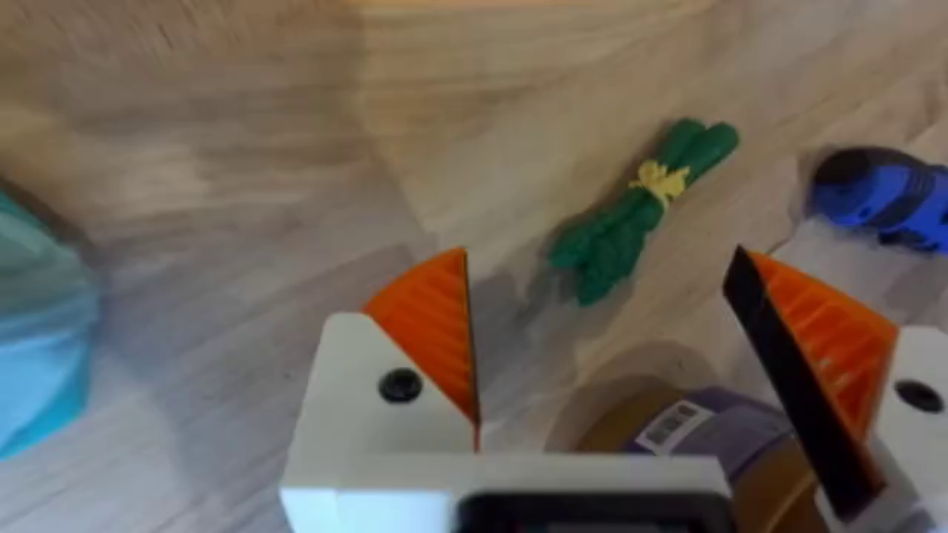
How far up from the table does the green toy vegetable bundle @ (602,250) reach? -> The green toy vegetable bundle @ (602,250) stands 1.0 in high.
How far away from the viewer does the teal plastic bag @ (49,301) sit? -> The camera is separated from the teal plastic bag @ (49,301) by 4.3 in.
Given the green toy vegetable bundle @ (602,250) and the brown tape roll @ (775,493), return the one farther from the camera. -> Of the green toy vegetable bundle @ (602,250) and the brown tape roll @ (775,493), the one with the larger depth is the green toy vegetable bundle.
